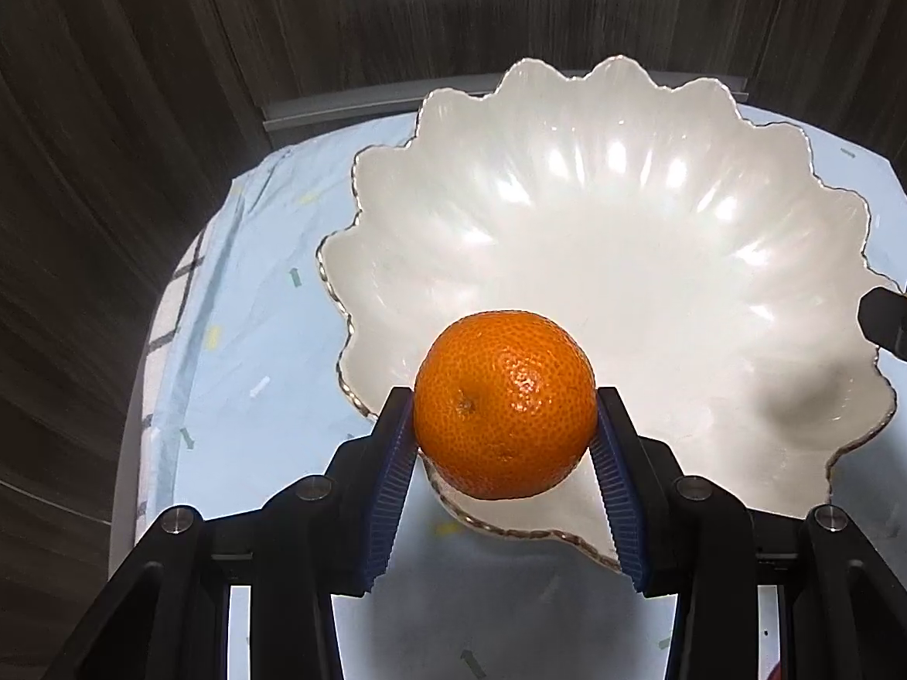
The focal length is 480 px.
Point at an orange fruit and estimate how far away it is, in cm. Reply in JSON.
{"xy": [506, 403], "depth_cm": 9.8}
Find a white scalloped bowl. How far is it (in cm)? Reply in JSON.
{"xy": [613, 204], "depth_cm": 29.1}
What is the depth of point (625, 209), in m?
0.289
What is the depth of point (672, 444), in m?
0.207
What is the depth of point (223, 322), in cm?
25.0
